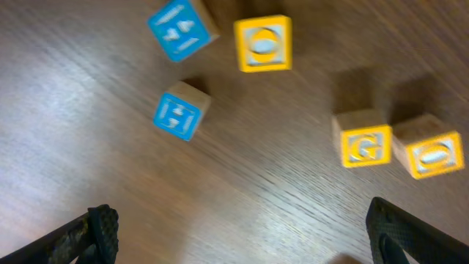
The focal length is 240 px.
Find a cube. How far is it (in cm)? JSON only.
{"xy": [185, 103], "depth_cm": 16.8}
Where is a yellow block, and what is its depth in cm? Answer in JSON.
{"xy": [435, 155], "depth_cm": 15.8}
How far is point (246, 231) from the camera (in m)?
0.264
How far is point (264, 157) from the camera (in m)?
0.216
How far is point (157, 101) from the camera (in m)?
0.205
